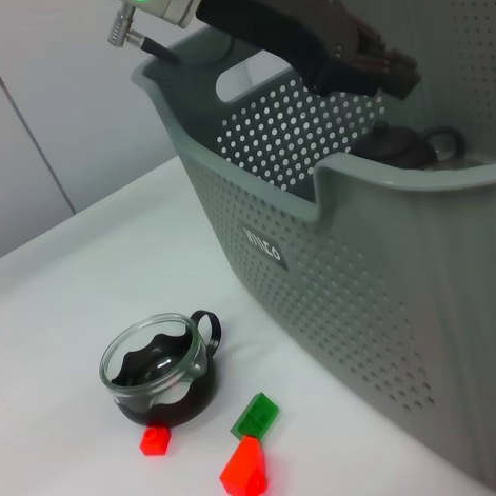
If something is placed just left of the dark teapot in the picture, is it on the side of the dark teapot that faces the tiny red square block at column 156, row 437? yes
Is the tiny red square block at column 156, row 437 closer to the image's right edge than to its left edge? no
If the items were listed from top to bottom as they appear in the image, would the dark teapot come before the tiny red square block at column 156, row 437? yes
